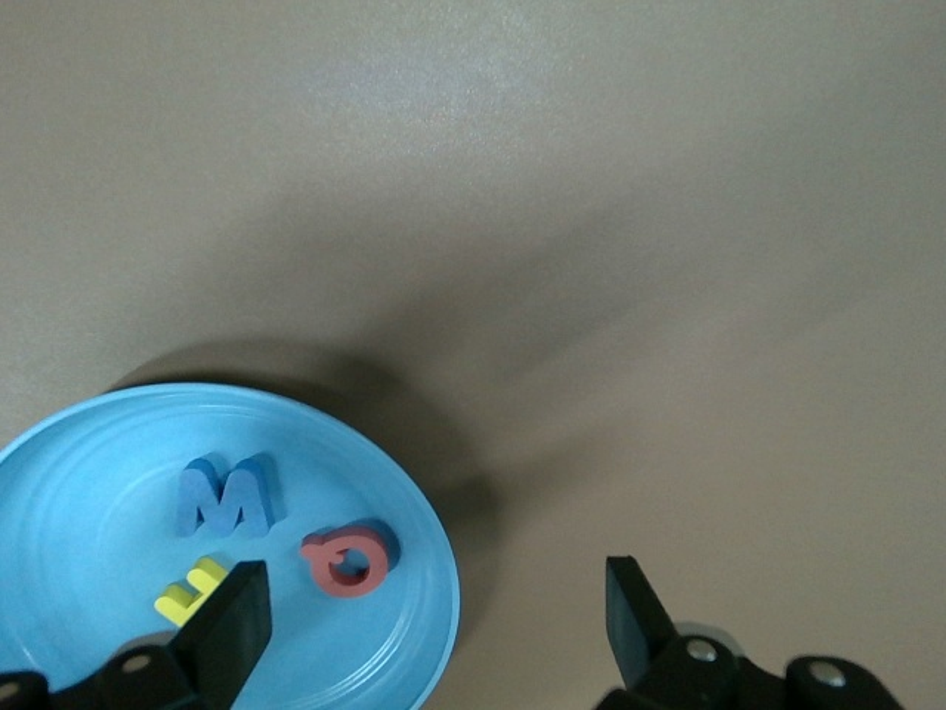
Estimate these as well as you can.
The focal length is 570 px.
If we only count the gripper's forward direction, how far is the blue plate @ x=93, y=548 from the fingertips?

I'd say 0.076 metres.

Give me the side offset to the blue plate @ x=93, y=548, measured from the fingertips.

About 0.151 metres left.

